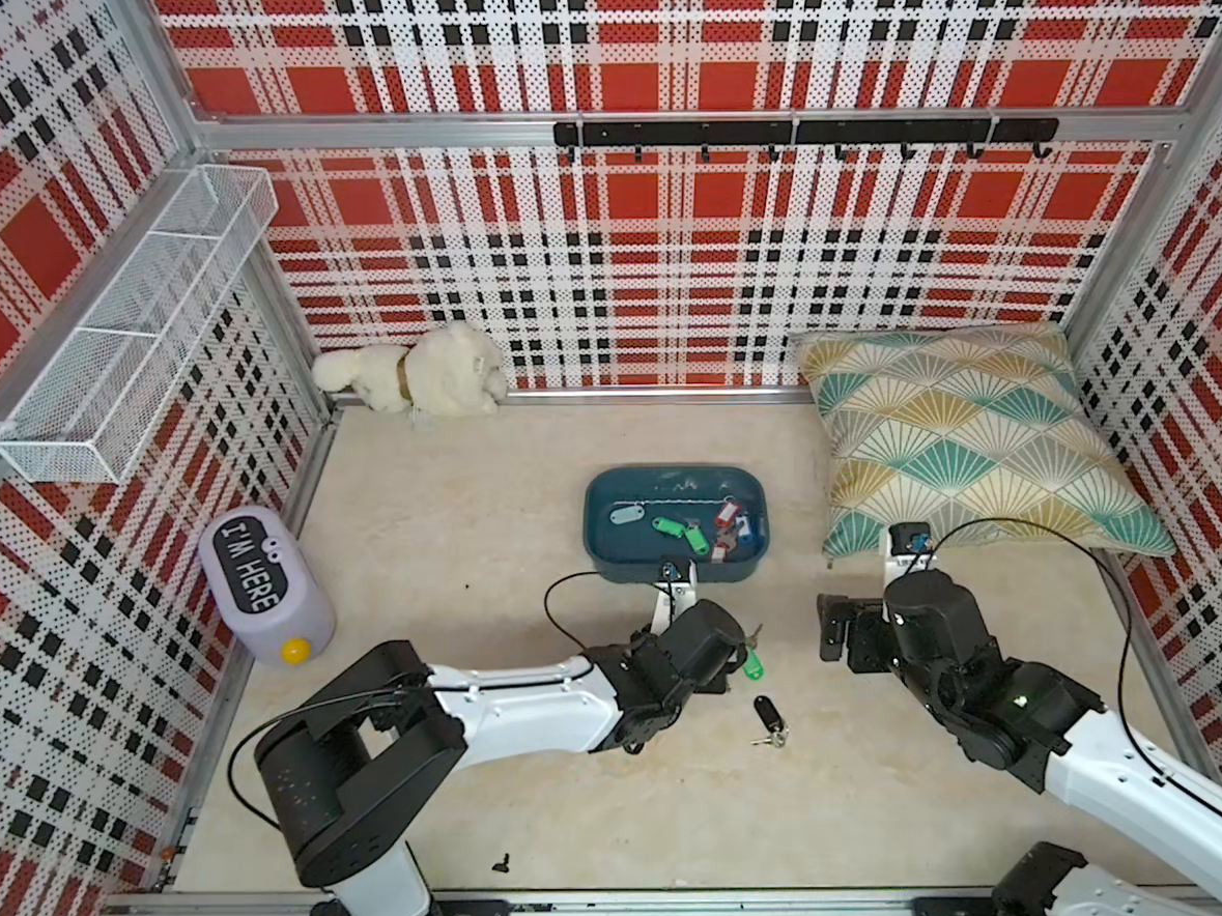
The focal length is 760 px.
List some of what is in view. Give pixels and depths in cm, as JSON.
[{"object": "black key tag with key", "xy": [768, 714], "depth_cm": 90.2}, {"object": "white plush toy", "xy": [451, 372], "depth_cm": 112.9}]
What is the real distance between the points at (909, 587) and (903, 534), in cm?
8.5
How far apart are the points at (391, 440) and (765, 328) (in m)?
0.62
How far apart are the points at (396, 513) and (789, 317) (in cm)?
66.6
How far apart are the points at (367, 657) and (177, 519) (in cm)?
56.3
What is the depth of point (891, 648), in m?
0.69
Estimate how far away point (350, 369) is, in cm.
116.1
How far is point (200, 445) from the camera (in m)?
0.95
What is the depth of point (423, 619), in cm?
98.8
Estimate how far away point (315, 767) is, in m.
0.47
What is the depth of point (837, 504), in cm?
98.2
